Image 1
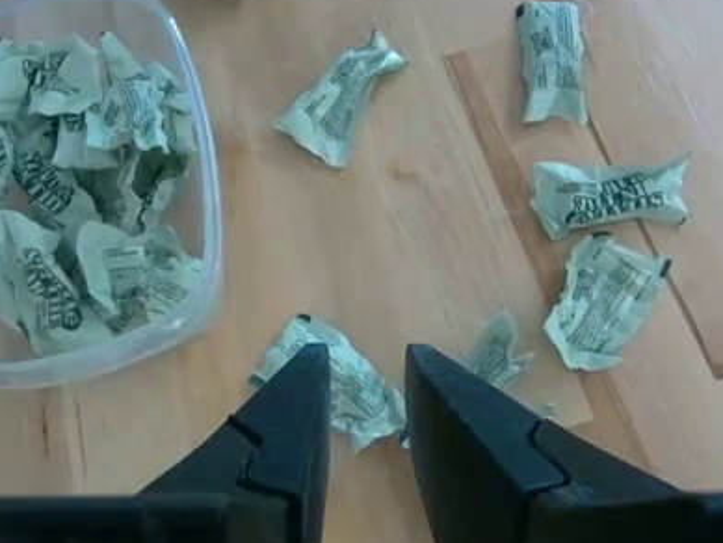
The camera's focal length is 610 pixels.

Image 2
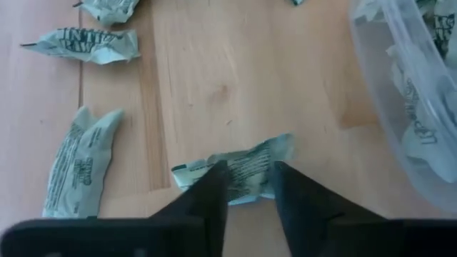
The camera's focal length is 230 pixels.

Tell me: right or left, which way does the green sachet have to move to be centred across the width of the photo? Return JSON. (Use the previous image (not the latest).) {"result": "left"}
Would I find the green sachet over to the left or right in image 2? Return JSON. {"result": "left"}
